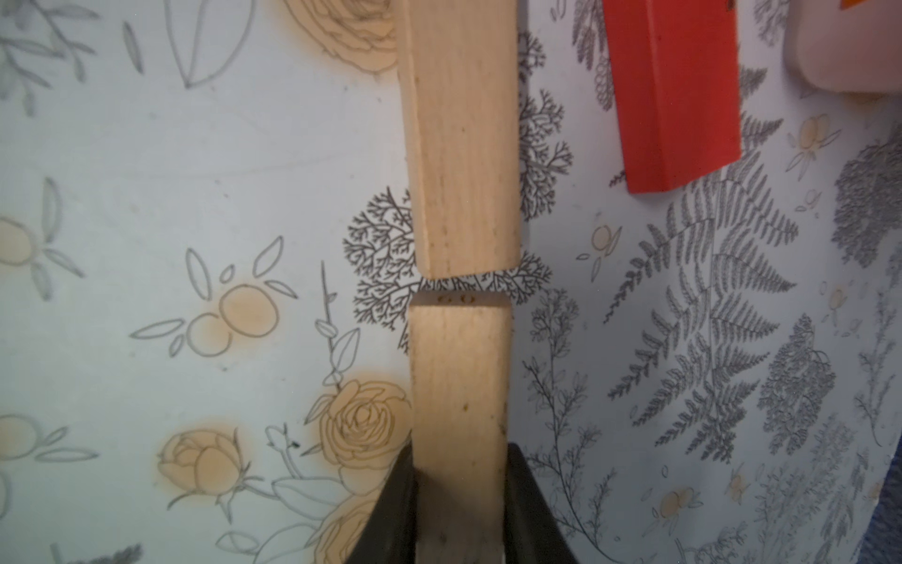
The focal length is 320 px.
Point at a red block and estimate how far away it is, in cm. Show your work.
Position in the image: (673, 92)
Edge pixels: (615, 97), (739, 88)
Apparent size = √((739 - 615)² + (97 - 88)²) = 124 px
Actual size ≈ 3.7 cm
Depth = focal length × actual size / apparent size = 320 × 3.7 / 124 = 9.5 cm
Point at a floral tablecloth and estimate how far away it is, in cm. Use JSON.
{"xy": [194, 194], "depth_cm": 7.2}
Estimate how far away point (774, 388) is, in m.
0.156
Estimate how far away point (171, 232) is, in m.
0.072
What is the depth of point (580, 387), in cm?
11.7
